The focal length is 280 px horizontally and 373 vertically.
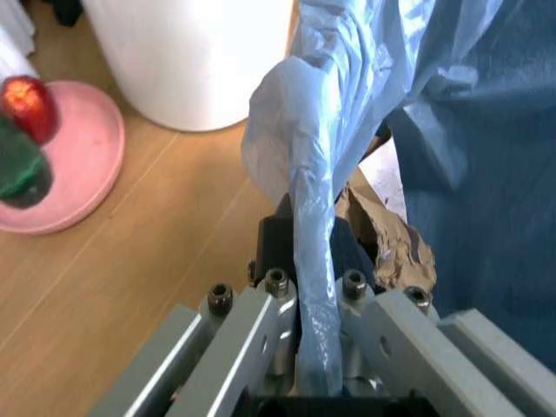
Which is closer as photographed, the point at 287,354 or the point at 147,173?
the point at 287,354

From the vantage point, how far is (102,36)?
42.0 centimetres

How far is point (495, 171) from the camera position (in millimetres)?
189

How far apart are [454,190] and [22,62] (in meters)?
0.59

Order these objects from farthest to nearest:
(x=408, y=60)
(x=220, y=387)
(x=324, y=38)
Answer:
(x=408, y=60), (x=324, y=38), (x=220, y=387)

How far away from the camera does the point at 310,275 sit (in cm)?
9.4

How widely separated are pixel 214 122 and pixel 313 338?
0.43 m

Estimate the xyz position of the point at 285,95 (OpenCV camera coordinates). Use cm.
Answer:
(0.3, -3.4, 11.0)

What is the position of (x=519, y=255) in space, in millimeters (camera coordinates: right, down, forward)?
(164, 23, 190)

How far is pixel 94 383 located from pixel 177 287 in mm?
131

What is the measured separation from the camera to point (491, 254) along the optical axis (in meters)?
0.20

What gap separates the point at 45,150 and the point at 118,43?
17.5 centimetres

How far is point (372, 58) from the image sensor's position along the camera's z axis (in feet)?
0.42

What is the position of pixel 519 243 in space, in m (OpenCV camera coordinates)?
(0.163, 0.017, 0.189)

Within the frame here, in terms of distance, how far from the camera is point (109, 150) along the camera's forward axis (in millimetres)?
452

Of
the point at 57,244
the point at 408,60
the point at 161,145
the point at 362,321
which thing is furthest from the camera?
the point at 161,145

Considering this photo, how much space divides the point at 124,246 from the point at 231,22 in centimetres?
28.5

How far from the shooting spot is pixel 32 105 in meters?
0.40

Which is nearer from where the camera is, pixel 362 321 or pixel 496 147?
pixel 362 321

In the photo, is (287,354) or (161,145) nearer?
(287,354)

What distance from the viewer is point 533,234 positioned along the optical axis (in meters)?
0.18

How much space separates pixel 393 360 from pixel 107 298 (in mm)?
418

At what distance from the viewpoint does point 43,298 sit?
0.38m
